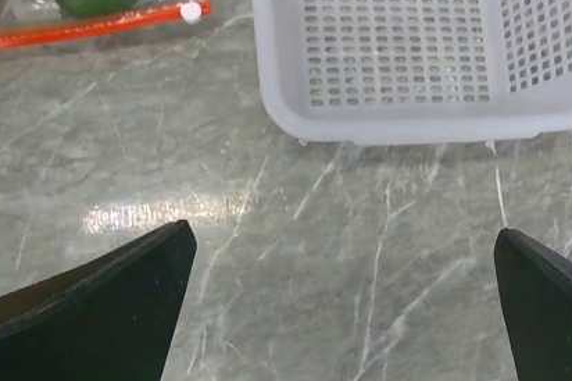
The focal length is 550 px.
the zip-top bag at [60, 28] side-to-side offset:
227 mm to the left
